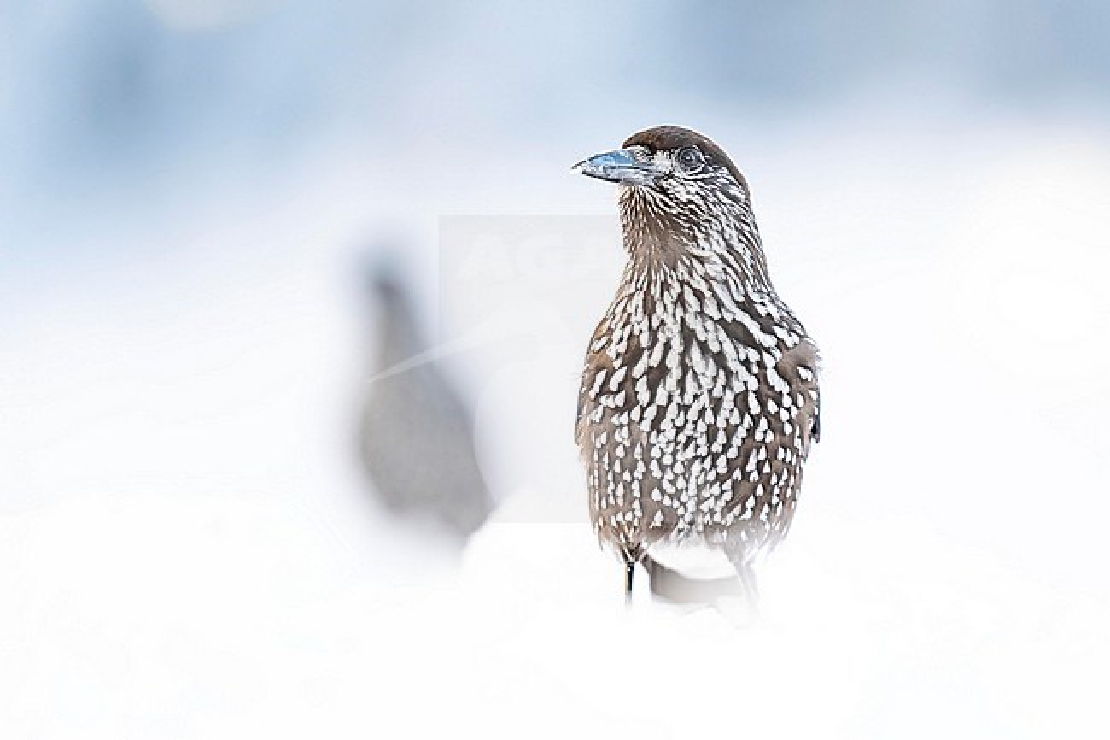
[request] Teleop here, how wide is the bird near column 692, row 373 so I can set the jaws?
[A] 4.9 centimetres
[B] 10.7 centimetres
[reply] [B]
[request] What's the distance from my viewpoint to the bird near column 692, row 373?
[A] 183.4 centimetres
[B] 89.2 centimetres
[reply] [B]
